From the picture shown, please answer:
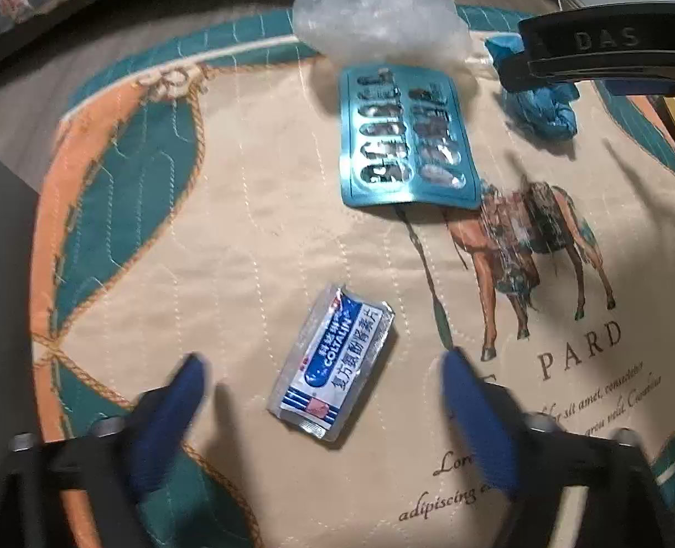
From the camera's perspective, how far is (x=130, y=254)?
14.2 centimetres

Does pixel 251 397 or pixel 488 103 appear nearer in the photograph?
pixel 251 397

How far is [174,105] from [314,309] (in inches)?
5.67

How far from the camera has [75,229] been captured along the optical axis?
0.464 feet

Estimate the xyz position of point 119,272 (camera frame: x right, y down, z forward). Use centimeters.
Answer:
(-10.4, 0.0, 13.9)

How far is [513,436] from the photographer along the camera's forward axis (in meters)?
0.07

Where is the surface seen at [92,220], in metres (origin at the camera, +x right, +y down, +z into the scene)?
(-0.129, -0.028, 0.144)

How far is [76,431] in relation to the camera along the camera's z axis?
0.11 m

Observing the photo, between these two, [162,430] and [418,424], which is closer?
[162,430]

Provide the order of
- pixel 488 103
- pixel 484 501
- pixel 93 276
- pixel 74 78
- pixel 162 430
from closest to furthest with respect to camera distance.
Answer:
pixel 162 430
pixel 484 501
pixel 93 276
pixel 488 103
pixel 74 78

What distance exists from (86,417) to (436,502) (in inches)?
6.29

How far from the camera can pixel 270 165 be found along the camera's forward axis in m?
0.16

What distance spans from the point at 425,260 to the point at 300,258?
0.06 metres

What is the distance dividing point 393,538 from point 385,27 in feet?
0.78

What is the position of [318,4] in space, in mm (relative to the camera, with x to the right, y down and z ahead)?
(-8, -132, 129)

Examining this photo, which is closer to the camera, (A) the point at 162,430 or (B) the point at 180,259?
(A) the point at 162,430

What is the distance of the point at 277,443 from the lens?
0.398ft

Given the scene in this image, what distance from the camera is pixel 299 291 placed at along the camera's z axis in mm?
141

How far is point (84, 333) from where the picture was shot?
127 mm

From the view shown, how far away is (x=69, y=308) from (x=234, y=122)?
13.1 centimetres

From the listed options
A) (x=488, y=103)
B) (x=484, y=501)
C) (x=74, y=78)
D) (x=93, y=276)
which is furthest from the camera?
(x=74, y=78)

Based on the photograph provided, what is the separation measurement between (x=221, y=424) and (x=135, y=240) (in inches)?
3.75

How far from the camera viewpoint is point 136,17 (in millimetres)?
573
